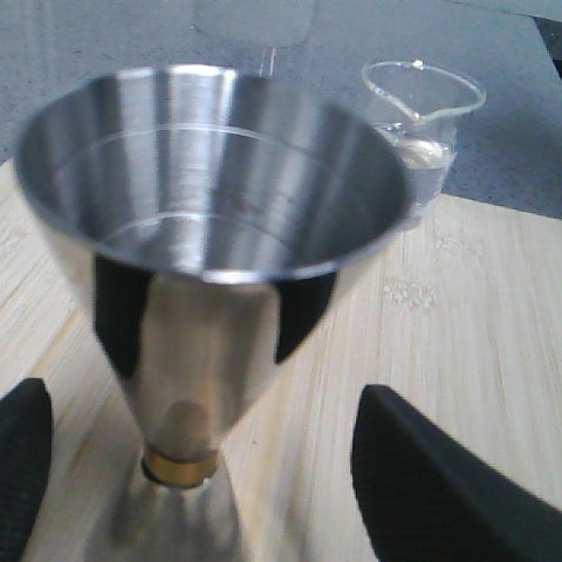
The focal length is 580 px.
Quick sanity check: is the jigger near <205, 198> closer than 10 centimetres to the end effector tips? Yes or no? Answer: yes
